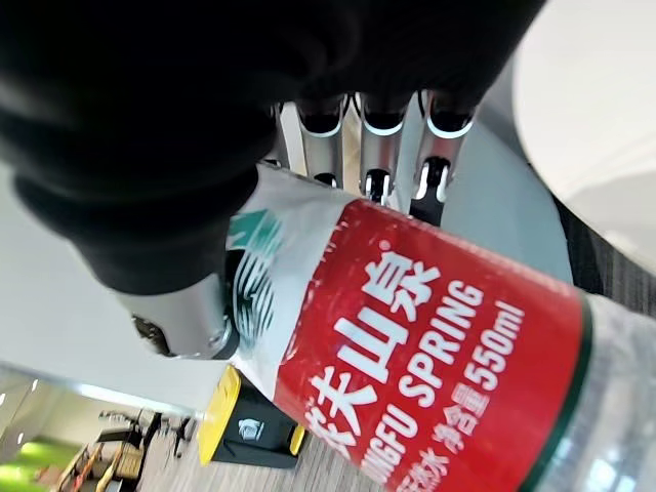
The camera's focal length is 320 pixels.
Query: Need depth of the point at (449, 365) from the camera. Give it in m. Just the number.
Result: 0.073
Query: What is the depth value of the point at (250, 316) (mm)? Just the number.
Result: 93
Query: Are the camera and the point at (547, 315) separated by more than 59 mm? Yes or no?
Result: yes
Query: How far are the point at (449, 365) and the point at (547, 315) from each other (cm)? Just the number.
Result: 2.6
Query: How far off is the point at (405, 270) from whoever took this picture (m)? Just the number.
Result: 0.083
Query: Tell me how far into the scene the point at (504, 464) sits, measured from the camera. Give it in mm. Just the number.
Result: 68
